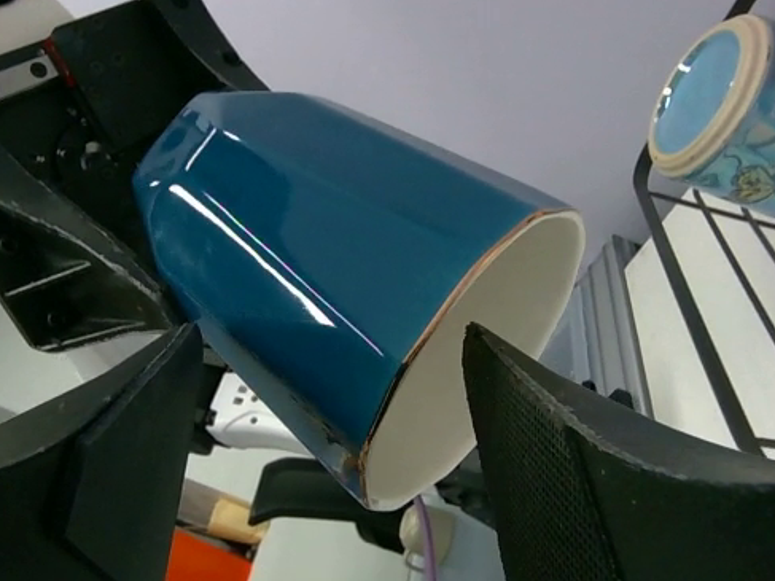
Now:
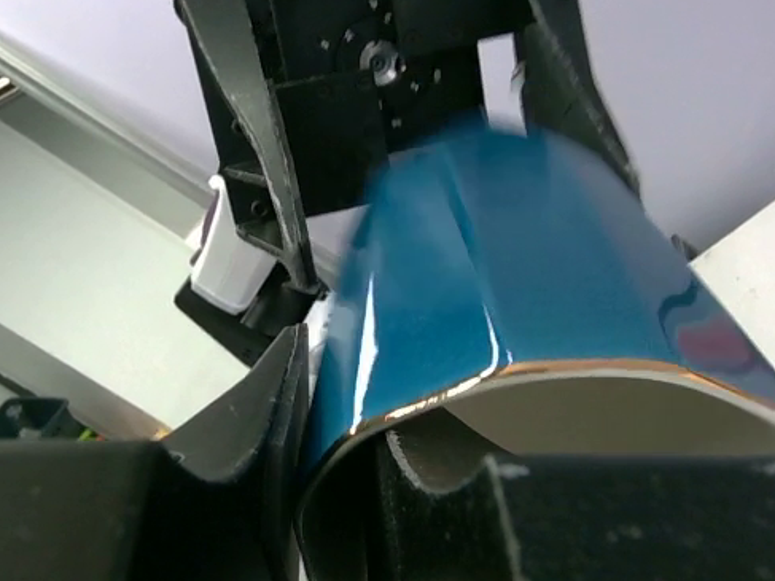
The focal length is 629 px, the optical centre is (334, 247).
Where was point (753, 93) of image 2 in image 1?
[640, 81]
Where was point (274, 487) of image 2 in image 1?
on the gripper
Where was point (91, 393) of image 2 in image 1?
hidden
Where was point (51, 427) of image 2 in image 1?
hidden
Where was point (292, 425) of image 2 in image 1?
on the gripper
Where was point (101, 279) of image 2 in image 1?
hidden
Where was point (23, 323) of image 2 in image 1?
hidden
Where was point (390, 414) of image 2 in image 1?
moved
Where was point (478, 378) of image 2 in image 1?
moved
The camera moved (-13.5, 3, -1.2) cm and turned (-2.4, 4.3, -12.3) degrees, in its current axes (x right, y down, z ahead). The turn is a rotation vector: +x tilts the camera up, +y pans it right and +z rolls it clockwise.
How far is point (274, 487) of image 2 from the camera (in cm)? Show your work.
Same point in image 1: it moves with the camera, so can't triangulate
Depth by eye ≈ 7.5 cm
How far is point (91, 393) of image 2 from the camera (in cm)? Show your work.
Same point in image 1: hidden, so can't triangulate
Depth by eye ≈ 237.1 cm
